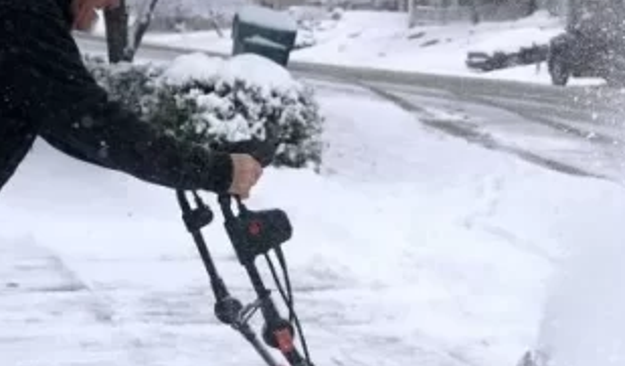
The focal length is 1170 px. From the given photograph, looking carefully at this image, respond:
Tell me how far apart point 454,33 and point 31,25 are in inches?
1780

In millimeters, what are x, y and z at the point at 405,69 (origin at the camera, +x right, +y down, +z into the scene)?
(2892, -3497, 36168)

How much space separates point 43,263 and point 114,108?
4868 millimetres

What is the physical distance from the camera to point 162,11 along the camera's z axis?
62009 mm

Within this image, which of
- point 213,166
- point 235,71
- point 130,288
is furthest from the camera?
point 235,71

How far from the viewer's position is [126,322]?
6.13 meters

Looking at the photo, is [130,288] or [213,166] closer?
[213,166]

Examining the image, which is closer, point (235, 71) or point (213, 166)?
point (213, 166)

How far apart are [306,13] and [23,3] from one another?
199 feet

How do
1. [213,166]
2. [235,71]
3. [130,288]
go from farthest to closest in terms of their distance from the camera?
[235,71] → [130,288] → [213,166]

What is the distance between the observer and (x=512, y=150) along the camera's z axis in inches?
552

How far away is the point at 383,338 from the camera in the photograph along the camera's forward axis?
5884 mm

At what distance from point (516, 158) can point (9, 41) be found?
10.8m

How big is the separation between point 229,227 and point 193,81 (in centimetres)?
736

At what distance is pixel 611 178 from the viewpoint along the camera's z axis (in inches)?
451

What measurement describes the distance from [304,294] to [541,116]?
487 inches

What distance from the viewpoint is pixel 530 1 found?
160 feet

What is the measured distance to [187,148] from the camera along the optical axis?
2.90 m

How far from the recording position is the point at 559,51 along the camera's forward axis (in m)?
27.8

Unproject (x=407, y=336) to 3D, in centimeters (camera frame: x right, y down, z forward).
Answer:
(49, 79, 592)

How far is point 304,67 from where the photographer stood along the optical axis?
3340 cm

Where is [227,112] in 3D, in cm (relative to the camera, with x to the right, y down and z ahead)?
(-72, -60, 1007)
